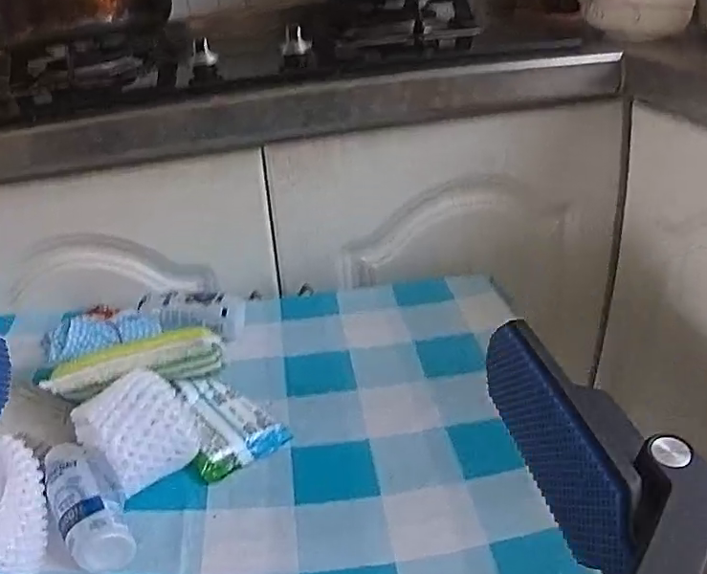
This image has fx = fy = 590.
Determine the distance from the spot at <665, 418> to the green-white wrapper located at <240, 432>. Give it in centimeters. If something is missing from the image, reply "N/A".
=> About 49.8 cm apart.
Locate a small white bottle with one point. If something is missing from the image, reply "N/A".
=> <87, 504>
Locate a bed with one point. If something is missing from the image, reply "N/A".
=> N/A
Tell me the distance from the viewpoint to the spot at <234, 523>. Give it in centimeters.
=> Estimated at 35.5 cm.
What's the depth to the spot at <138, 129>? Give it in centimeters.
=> It's roughly 47.7 cm from the lens.
